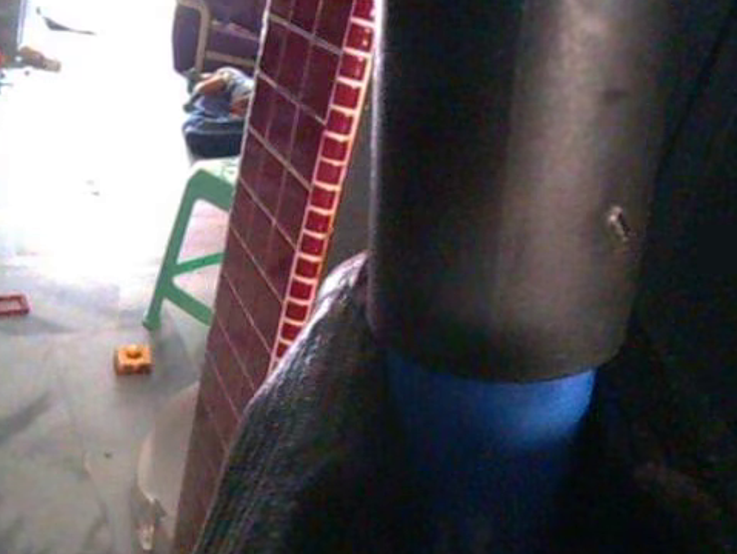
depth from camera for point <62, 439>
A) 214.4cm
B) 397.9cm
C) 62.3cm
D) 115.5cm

D) 115.5cm

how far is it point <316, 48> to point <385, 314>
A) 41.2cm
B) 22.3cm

A) 41.2cm

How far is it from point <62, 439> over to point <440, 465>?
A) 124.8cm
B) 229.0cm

A) 124.8cm

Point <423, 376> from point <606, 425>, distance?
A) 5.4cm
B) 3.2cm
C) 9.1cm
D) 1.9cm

D) 1.9cm

